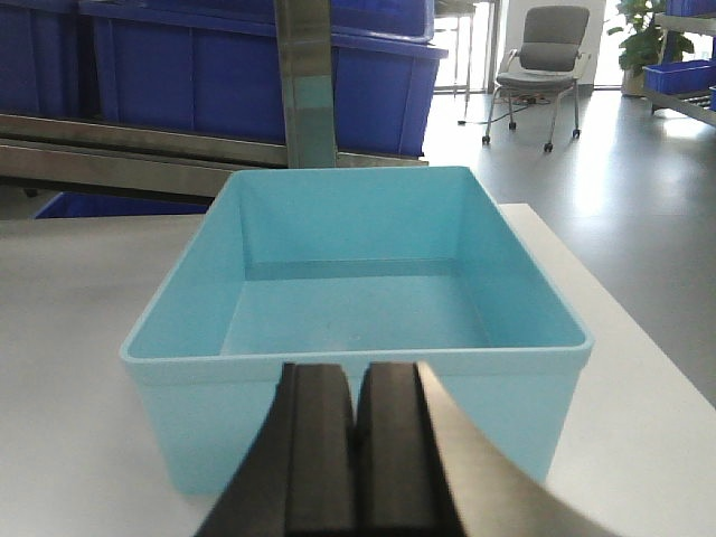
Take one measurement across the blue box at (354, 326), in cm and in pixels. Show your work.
True size ≈ 24.0 cm
Endpoints: (129, 336), (575, 317)
Size in the image = √((575 − 129)² + (336 − 317)²) = 446 px
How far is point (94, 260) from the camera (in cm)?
61.3
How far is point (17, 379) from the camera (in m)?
0.430
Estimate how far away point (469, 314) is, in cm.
49.7
